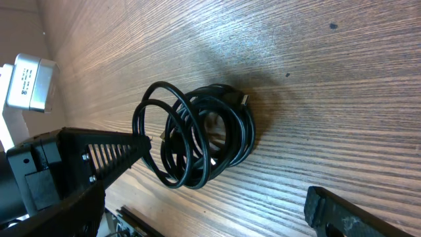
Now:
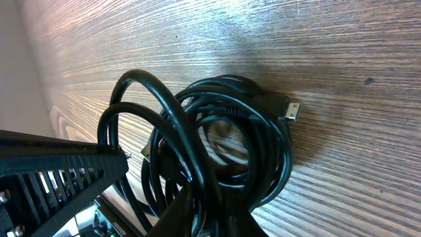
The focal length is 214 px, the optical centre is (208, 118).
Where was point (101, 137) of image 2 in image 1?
[134, 127]
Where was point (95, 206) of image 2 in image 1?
[118, 218]
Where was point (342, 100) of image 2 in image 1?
[277, 88]
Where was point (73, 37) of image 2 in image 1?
[100, 74]
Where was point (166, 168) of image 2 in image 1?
[175, 146]
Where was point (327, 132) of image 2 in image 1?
[274, 109]
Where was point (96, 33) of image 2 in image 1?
[120, 68]
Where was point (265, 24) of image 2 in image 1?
[231, 50]
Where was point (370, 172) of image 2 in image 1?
[299, 129]
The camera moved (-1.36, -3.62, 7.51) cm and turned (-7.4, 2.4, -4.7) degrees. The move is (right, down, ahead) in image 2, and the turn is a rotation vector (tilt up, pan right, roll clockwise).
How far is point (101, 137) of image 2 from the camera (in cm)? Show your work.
Match in image 1: (134, 127)
Lens distortion: small
With the camera's turn undone = (134, 127) rotated by (7.4, -2.4, 4.7) degrees = (124, 93)
Shift in y = 93 − 137 = -44 px
Pixels from centre = 93 − 118 = -25 px
Depth = (focal length × move down − pixels from centre × move ahead) / shift = (214 × (-3.62) − (-25) × 7.51) / (-44) = (-774.68 − (-187.75)) / (-44) = -586.93 / (-44) = 13.3 cm
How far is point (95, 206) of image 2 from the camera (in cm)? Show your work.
Match in image 1: (118, 218)
Lens distortion: small
With the camera's turn undone = (118, 218) rotated by (7.4, -2.4, 4.7) degrees = (105, 180)
Shift in y = 180 − 206 = -26 px
Pixels from centre = 180 − 118 = 62 px
Depth = (focal length × move down − pixels from centre × move ahead) / shift = (214 × (-3.62) − 62 × 7.51) / (-26) = (-774.68 − 465.62) / (-26) = -1240.3 / (-26) = 47.7 cm
